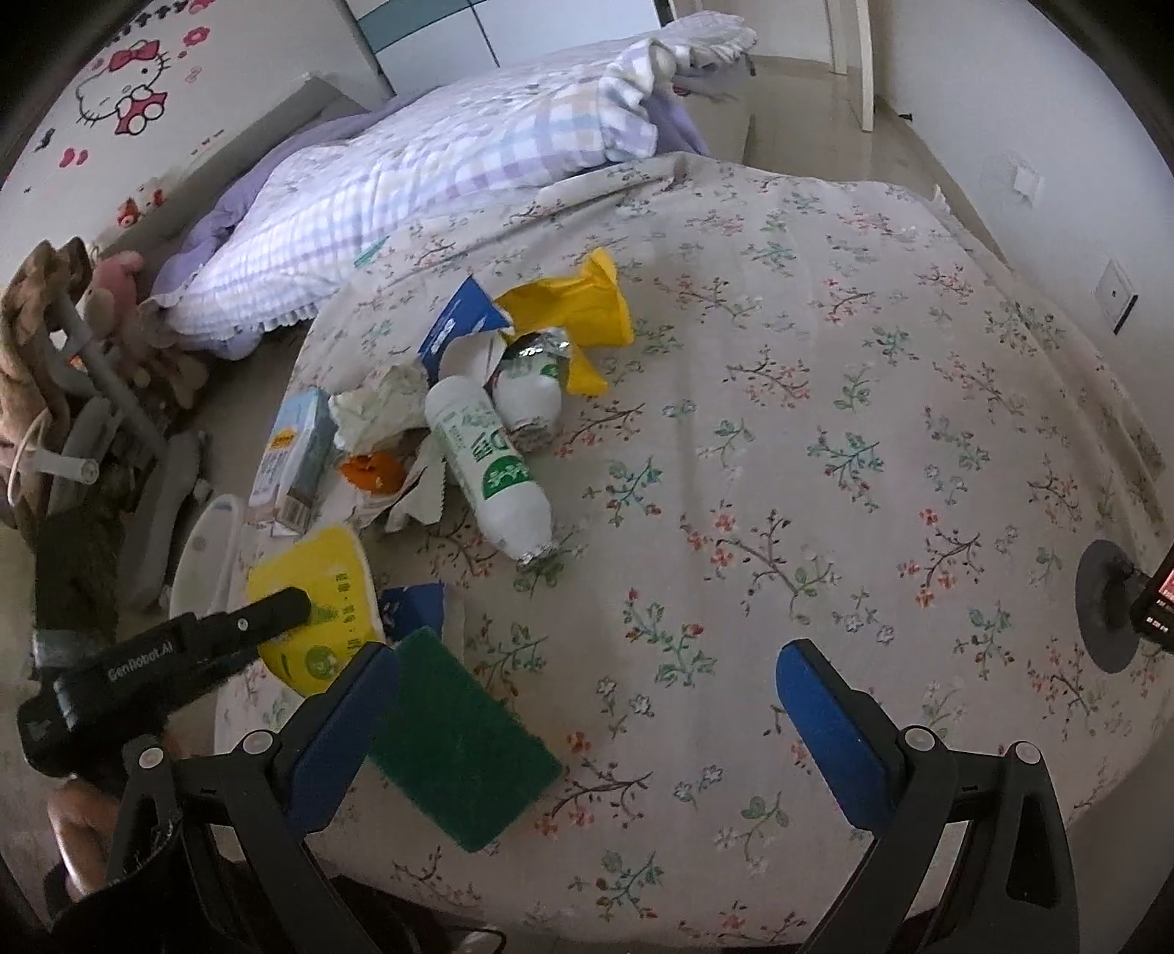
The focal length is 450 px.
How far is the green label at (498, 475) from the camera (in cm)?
23.5
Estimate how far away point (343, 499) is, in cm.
30.0
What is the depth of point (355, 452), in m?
0.262
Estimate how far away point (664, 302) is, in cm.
30.1
